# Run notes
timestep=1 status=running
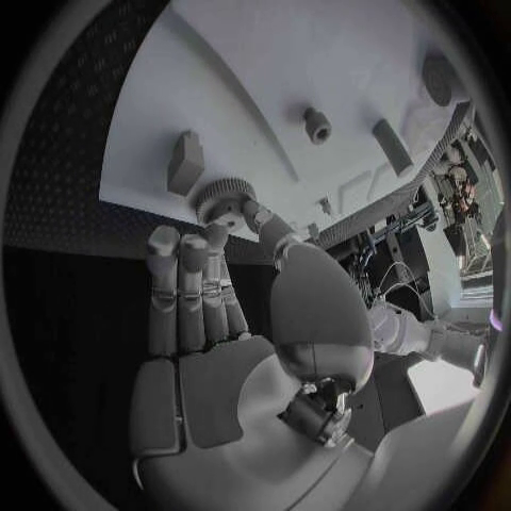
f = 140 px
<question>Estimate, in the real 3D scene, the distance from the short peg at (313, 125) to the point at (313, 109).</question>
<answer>approximately 13mm</answer>
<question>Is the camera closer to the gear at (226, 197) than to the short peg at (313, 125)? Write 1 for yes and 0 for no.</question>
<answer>0</answer>
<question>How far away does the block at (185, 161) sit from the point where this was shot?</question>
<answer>approximately 57mm</answer>
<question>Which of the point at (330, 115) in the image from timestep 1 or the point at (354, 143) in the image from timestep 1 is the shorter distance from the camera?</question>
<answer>the point at (330, 115) in the image from timestep 1</answer>
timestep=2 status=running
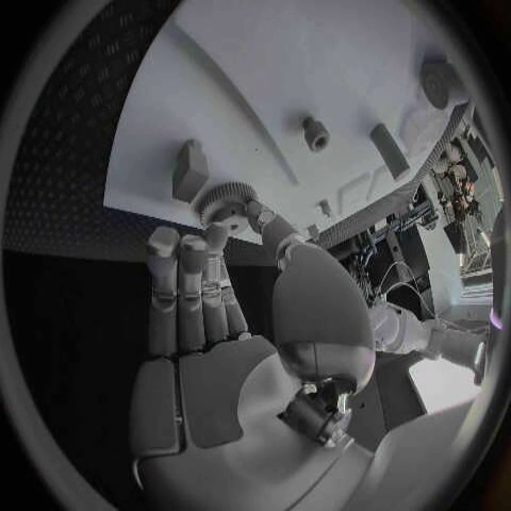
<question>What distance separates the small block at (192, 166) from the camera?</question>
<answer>approximately 62mm</answer>
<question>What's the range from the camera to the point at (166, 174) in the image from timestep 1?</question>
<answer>approximately 86mm</answer>
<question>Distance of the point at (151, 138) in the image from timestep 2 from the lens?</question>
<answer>approximately 60mm</answer>
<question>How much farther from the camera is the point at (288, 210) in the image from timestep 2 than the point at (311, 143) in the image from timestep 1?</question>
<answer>109mm</answer>
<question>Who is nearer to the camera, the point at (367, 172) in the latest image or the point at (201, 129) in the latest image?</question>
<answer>the point at (201, 129) in the latest image</answer>
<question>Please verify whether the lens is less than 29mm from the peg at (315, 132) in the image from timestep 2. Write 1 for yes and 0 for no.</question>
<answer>0</answer>
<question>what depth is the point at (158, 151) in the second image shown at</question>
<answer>approximately 68mm</answer>
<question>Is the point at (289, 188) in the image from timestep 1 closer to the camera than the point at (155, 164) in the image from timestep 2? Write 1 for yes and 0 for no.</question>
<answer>0</answer>
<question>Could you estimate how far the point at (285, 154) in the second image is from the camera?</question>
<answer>approximately 88mm</answer>
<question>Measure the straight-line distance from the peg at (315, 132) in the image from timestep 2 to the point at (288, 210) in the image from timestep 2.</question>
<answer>approximately 133mm</answer>
